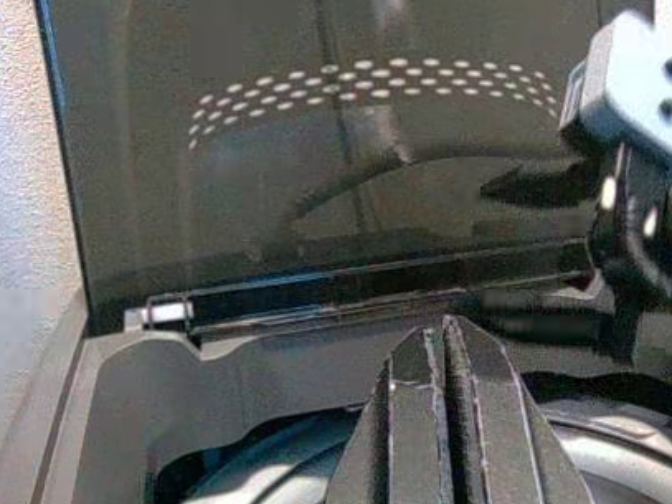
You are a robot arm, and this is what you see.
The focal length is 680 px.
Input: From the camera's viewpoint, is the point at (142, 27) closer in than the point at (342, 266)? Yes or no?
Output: Yes.
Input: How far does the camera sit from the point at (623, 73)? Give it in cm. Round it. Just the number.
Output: 19
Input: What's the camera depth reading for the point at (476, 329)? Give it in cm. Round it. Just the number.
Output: 10
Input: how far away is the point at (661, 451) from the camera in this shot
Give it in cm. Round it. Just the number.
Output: 49
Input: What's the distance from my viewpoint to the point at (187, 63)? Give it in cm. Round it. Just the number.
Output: 43
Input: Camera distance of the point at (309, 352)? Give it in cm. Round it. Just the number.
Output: 47
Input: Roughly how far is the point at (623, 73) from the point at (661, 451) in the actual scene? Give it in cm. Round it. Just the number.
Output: 40
